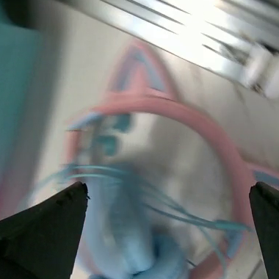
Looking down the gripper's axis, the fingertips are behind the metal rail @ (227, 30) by 13.2 cm.
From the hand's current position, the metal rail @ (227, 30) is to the right.
